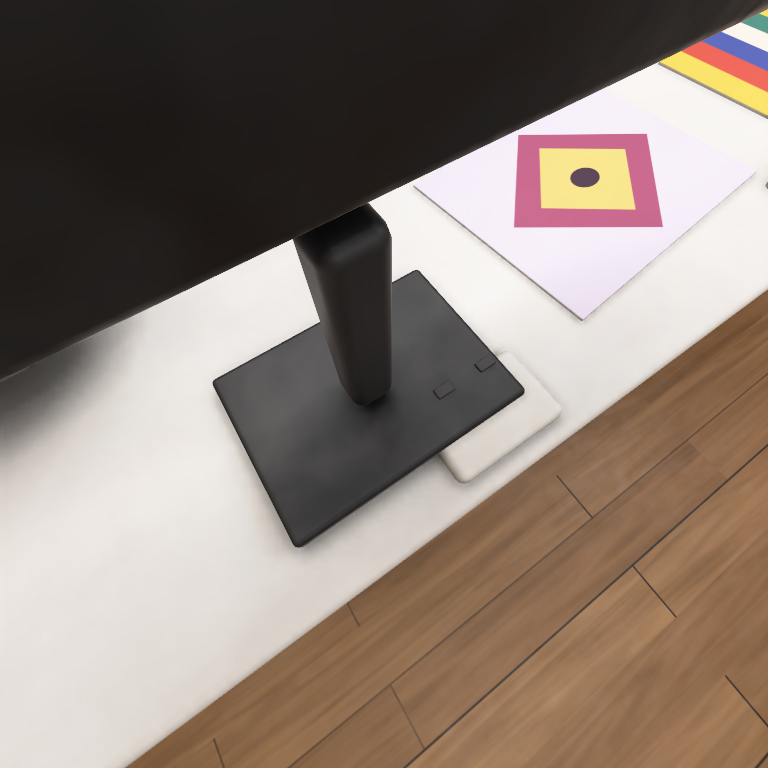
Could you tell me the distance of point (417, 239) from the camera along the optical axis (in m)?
0.314

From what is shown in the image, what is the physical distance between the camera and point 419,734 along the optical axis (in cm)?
75.2

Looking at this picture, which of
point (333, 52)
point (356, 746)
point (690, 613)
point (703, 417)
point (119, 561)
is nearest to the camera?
point (333, 52)

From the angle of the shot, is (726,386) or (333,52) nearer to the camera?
(333,52)

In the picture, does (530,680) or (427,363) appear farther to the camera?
(530,680)

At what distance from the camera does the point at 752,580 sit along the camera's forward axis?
2.795 ft

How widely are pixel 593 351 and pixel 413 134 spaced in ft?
0.762

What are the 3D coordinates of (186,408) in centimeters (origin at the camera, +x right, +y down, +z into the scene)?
(-14.2, 1.8, 25.5)

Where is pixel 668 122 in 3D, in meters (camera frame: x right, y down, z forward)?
(0.299, -0.275, 0.371)

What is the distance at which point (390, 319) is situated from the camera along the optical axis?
0.529ft

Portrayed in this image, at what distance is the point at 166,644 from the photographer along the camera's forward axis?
199 millimetres

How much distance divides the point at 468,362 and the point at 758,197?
1.098 feet

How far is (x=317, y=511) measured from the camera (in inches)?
8.34

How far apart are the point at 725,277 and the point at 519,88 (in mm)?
307

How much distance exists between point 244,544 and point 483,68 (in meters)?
0.247

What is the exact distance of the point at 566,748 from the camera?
0.739 m

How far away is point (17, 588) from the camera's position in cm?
21.1

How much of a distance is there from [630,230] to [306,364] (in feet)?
0.991

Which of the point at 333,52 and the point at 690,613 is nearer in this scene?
the point at 333,52

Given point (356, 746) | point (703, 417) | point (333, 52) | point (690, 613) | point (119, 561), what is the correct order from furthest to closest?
1. point (703, 417)
2. point (690, 613)
3. point (356, 746)
4. point (119, 561)
5. point (333, 52)

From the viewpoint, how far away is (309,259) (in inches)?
4.60

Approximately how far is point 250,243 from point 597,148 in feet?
1.347

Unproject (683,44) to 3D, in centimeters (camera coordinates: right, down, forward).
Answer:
(11.0, -12.5, 13.0)
